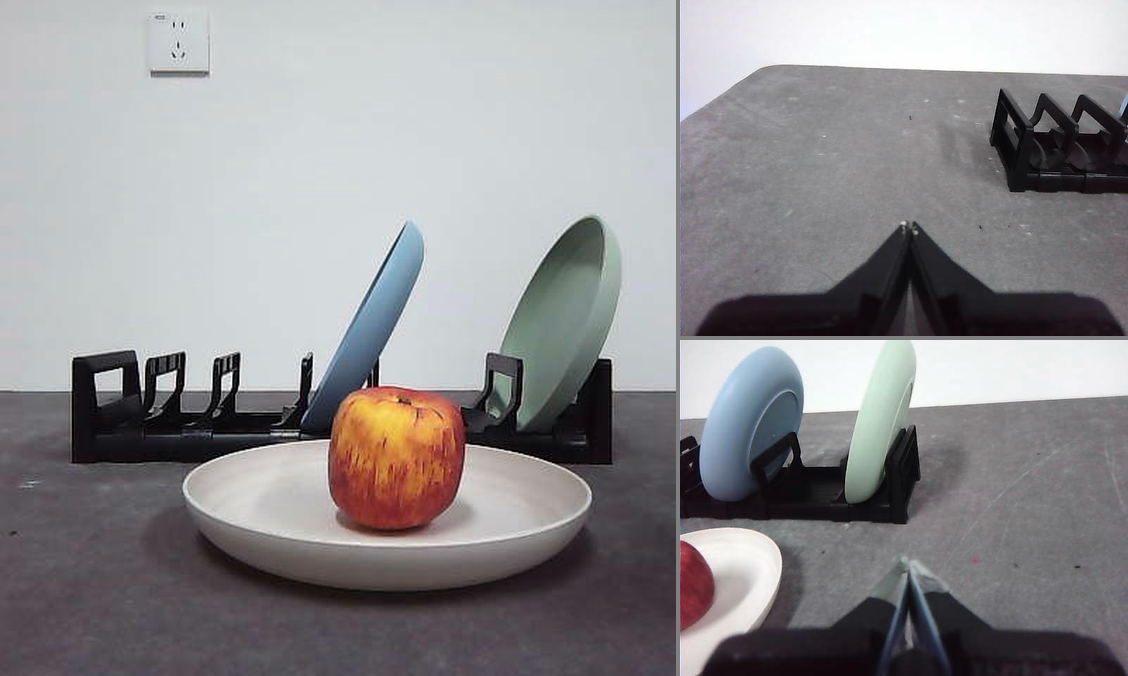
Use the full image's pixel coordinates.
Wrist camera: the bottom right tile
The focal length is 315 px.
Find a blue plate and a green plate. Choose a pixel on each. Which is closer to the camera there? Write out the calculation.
Blue plate: pixel (750, 424), depth ≈ 32.7 cm
Green plate: pixel (880, 427), depth ≈ 28.3 cm
Compare the depths: 28.3 < 32.7
Closer: green plate
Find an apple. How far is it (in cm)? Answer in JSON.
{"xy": [692, 594], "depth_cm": 25.3}
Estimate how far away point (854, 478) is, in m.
0.303
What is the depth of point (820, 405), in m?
0.796
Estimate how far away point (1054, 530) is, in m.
0.327
